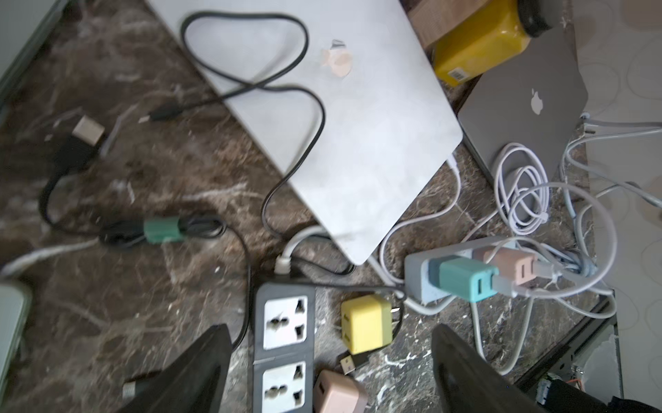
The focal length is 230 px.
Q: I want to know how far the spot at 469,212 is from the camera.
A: Around 31.4 centimeters
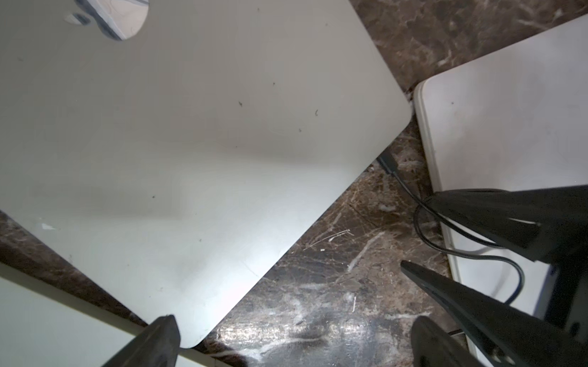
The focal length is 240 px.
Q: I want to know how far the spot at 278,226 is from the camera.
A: Around 15.4 centimeters
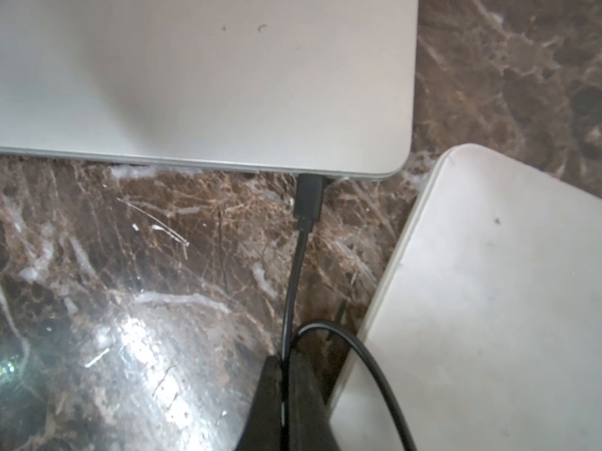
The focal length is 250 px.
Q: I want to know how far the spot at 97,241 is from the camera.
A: Around 10.5 centimeters
